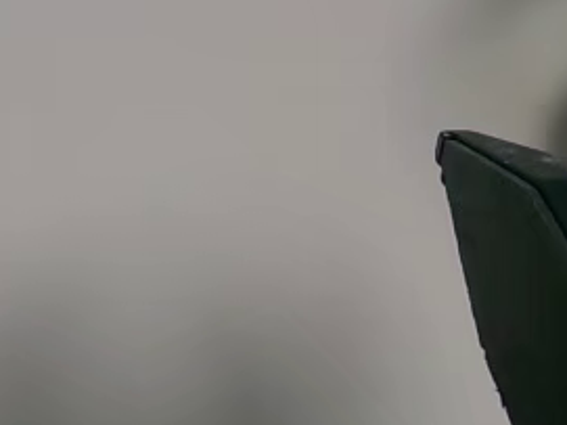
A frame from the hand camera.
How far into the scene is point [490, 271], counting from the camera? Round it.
Approx. 11 centimeters
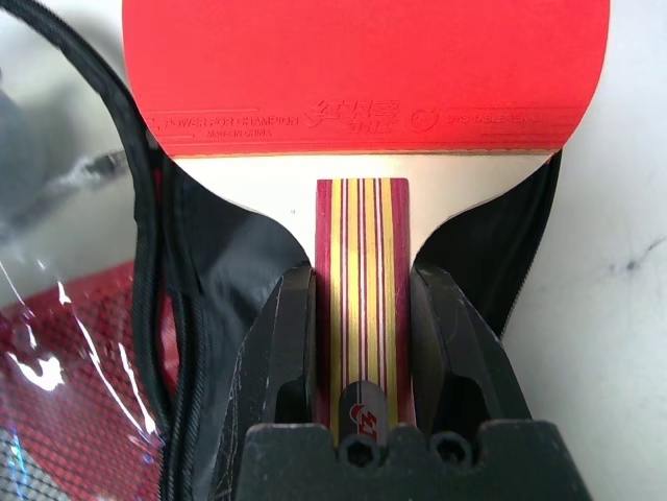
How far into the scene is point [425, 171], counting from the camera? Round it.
Approx. 11 centimeters
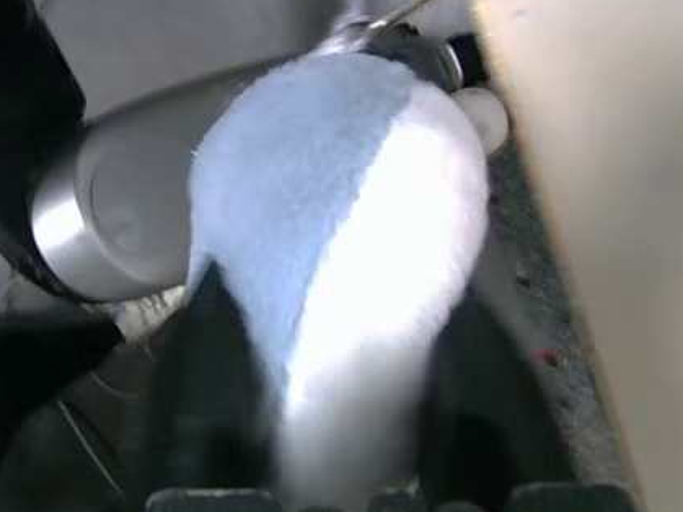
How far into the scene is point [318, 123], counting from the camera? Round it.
Approx. 10 centimeters
